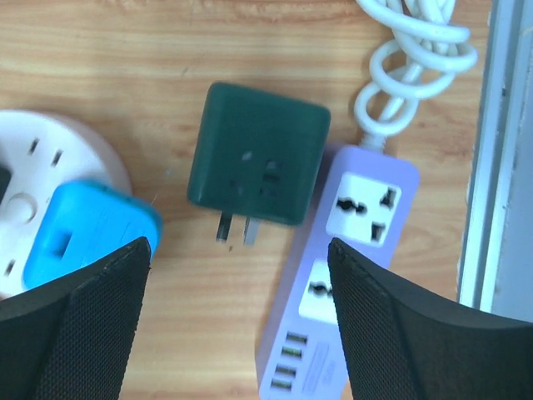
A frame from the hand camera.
Along the gripper's pointing direction, the purple power strip near (386, 252) lies ahead of the fingertips by 2.3 centimeters.
The side-to-side move that centers the gripper on the purple power strip near (386, 252) is 7.9 centimeters right.
For the fingers to line up with the dark green adapter near (258, 165), the hand should shift 0.9 centimeters right.
To be level with the round socket near (27, 158), the gripper must still advance 5.0 centimeters.
The gripper's remaining advance to be level with the dark green adapter near (258, 165) is 3.2 centimeters.
